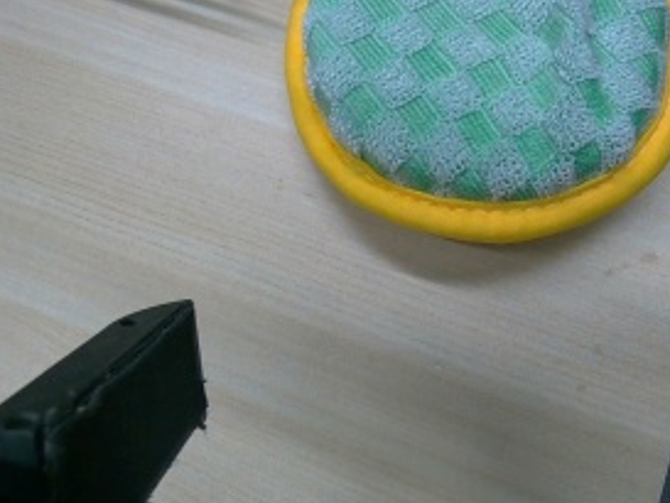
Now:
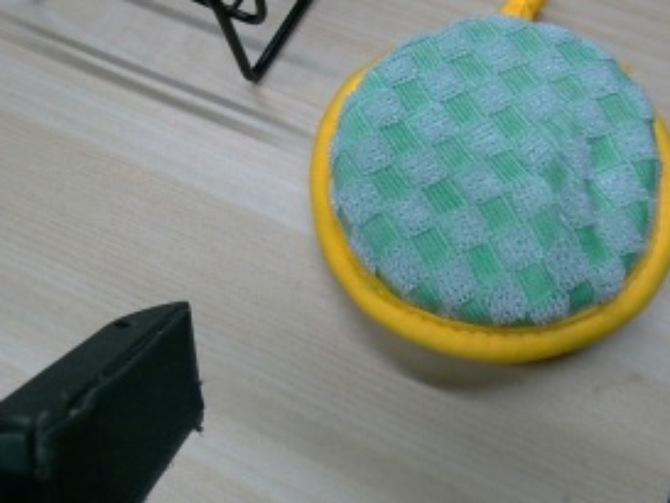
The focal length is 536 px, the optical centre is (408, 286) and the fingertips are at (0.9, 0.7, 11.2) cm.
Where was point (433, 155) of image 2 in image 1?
[415, 21]
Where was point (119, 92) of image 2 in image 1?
out of view
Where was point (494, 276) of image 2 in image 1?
[490, 143]
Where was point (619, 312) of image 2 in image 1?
[630, 179]
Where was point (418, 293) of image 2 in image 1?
[407, 168]
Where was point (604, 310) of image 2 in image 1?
[614, 177]
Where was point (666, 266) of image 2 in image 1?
out of view
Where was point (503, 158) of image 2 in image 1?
[493, 19]
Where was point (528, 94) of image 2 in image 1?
out of view
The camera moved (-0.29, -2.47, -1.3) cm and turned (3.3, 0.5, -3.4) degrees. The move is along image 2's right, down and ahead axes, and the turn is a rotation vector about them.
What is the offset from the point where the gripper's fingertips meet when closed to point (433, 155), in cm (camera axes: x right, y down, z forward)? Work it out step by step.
Match in image 1: (415, 21)
Lens distortion: small
Without the rotation = (415, 21) rotated by (-3.3, -0.5, 3.4) degrees = (425, 59)
Disparity in y = 59 - 155 = -96 px
Pixels from centre = 59 - 286 = -227 px
Depth = (focal length × move down - pixels from centre × move ahead) / disparity = (536 × (-2.47) - (-227) × (-1.3)) / (-96) = (-1323.92 - 295.1) / (-96) = -1619.02 / (-96) = 16.9 cm
Right of the camera = (x - centre x) × depth / focal length = (433 - 408) × 16.9 / 536 = 0.8 cm
Down from the camera = (y - centre y) × depth / focal length = (155 - 286) × 16.9 / 536 = -4.1 cm
Offset = (right, down, depth) - fingertips = (0.8, -4.1, 16.9) - (0.9, 0.7, 11.2) = (-0.1, -4.8, 5.7) cm
If I closed now, would that point be between the fingertips? no
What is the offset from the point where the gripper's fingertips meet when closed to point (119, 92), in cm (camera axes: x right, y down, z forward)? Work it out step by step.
Match in image 1: out of view, so can't triangulate
Depth by eye ≈ 20.7 cm
Right of the camera ≈ -11.3 cm
Down from the camera ≈ -7.6 cm
Offset = (right, down, depth) - fingertips = (-11.3, -7.6, 20.7) - (0.9, 0.7, 11.2) = (-12.2, -8.3, 9.5) cm
If I closed now, would that point be between the fingertips? no
